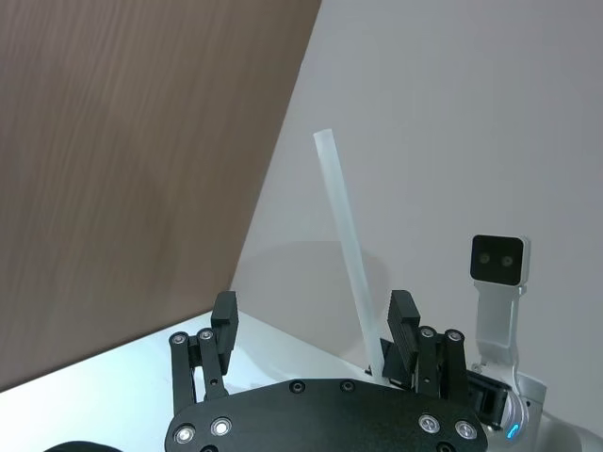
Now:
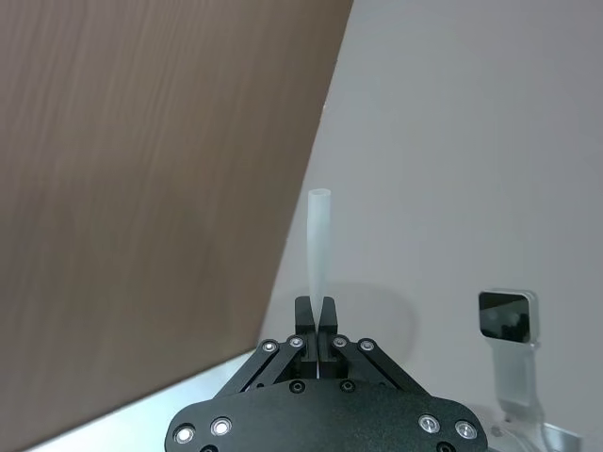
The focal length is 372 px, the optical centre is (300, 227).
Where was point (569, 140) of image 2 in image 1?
[549, 107]
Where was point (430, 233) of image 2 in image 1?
[405, 194]
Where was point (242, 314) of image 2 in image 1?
[211, 269]
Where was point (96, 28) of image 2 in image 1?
out of view
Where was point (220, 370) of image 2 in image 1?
[187, 325]
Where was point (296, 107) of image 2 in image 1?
[275, 53]
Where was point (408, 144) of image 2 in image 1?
[390, 102]
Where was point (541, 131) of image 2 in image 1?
[523, 96]
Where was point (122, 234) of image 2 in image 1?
[81, 174]
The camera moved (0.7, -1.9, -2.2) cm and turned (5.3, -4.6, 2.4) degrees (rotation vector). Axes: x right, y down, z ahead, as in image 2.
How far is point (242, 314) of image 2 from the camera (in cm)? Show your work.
Same point in image 1: (211, 269)
Lens distortion: small
Corrected for the turn = (211, 269) rotated by (-5.3, 4.6, -2.4) degrees = (243, 306)
Parallax in y = 306 - 314 = -8 px, too small to triangulate
Depth ≈ 77.2 cm
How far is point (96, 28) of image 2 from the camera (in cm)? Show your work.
Same point in image 1: out of view, so can't triangulate
Depth ≈ 35.2 cm
